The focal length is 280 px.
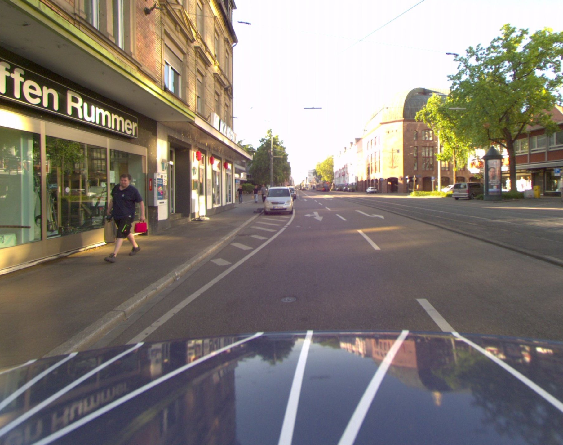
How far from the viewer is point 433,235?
8.59m

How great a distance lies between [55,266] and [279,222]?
8792mm

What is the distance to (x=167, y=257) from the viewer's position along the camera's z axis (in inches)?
281

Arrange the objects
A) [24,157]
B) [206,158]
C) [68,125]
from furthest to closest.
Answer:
[206,158] > [68,125] > [24,157]

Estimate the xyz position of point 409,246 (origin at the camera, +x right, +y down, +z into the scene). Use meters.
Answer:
(3.45, 0.63, 7.34)

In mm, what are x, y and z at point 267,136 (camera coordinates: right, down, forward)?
(-2815, -19685, 63241)

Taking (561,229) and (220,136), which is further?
(220,136)

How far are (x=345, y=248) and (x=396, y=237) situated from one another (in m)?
2.29

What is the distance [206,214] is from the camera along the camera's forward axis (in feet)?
49.7

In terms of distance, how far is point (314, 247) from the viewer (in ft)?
25.5

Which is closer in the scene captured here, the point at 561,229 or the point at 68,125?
the point at 68,125

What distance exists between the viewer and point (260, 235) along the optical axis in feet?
33.7

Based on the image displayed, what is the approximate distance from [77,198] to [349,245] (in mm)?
7113

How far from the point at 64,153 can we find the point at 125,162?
1570 mm

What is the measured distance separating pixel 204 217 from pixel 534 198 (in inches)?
1244

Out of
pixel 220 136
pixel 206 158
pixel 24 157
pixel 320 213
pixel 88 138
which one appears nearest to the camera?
pixel 24 157

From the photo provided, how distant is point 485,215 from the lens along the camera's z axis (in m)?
13.1

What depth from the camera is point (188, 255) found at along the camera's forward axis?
287 inches

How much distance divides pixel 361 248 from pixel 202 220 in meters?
8.13

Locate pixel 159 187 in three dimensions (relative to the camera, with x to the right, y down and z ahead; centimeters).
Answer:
(-375, -115, 925)

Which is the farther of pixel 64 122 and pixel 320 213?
pixel 320 213

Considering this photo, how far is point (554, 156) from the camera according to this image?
88.7 feet

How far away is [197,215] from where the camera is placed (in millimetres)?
13795
